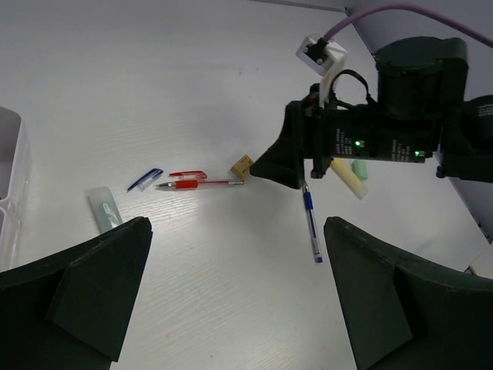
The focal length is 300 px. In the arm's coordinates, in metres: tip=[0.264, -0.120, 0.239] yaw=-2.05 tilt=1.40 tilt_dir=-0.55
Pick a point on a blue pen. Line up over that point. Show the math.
Blue pen: at (306, 196)
Where the gripper would land: (156, 293)
Error right in the image: about 0.213 m
Error up in the image: about 0.163 m
Image right, in the arm's axes = (cos(yaw), sin(yaw)) = (cos(-2.05), sin(-2.05)) = (-0.461, -0.887)
Image up, in the arm's axes = (-sin(yaw), cos(yaw)) = (0.887, -0.461)
Move = error right * image right + error up * image up = 0.213 * (-0.461, -0.887) + 0.163 * (0.887, -0.461) = (0.046, -0.264) m
Target = tip + move = (0.264, -0.120) + (0.046, -0.264) = (0.310, -0.384) m
Length of the move = sqrt(0.046^2 + (-0.264)^2) = 0.268 m
Lined up already (within 0.02 m)? 0.268 >= 0.02, so no
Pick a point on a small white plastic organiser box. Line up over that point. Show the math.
Small white plastic organiser box: at (21, 159)
Where the gripper would land: (156, 293)
Error right in the image: about -0.147 m
Error up in the image: about 0.099 m
Image right, in the arm's axes = (cos(yaw), sin(yaw)) = (cos(-2.05), sin(-2.05)) = (-0.461, -0.887)
Image up, in the arm's axes = (-sin(yaw), cos(yaw)) = (0.887, -0.461)
Move = error right * image right + error up * image up = -0.147 * (-0.461, -0.887) + 0.099 * (0.887, -0.461) = (0.156, 0.085) m
Target = tip + move = (0.264, -0.120) + (0.156, 0.085) = (0.420, -0.035) m
Length of the move = sqrt(0.156^2 + 0.085^2) = 0.178 m
Lined up already (within 0.02 m)? 0.178 >= 0.02, so no
